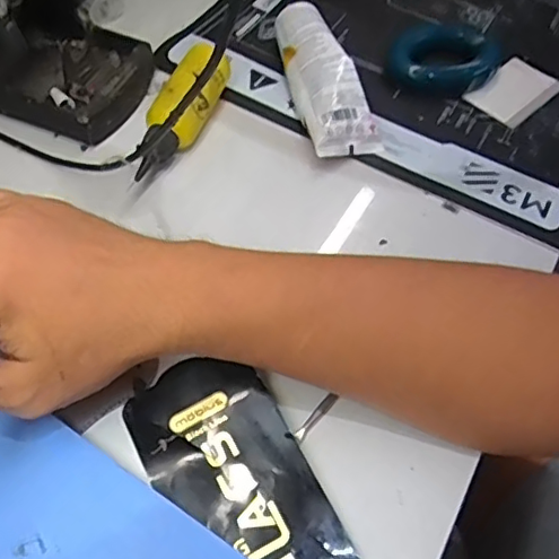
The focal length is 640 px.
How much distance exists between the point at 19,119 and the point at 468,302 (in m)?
0.33

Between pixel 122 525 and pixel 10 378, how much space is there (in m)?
0.09

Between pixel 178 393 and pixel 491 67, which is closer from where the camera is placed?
pixel 178 393

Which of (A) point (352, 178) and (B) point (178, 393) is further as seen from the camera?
(A) point (352, 178)

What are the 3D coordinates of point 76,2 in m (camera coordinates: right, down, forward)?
(-0.148, -0.201, 0.467)

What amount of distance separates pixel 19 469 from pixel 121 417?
0.06 m

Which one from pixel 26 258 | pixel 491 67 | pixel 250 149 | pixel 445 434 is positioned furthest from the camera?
pixel 491 67

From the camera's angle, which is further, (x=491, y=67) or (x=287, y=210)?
(x=491, y=67)

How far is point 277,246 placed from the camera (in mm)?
424

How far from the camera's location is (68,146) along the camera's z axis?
0.45m

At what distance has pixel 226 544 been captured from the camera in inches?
11.79

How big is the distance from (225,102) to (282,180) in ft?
0.29

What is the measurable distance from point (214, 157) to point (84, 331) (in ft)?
0.70

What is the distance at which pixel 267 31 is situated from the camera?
0.55m

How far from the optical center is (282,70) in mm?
510

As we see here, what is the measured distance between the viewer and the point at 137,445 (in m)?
0.33

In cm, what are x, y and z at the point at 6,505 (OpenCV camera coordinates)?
(-12.8, 10.6, 30.1)

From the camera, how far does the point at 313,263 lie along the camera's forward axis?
0.32 m

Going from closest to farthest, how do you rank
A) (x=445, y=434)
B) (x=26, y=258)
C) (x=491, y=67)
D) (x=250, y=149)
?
(x=26, y=258), (x=445, y=434), (x=250, y=149), (x=491, y=67)

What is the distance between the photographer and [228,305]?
29.5cm

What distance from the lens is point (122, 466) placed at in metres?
0.32

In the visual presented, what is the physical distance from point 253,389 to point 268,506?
6.1cm

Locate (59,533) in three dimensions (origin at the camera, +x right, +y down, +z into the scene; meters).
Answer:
(-0.102, 0.117, 0.296)
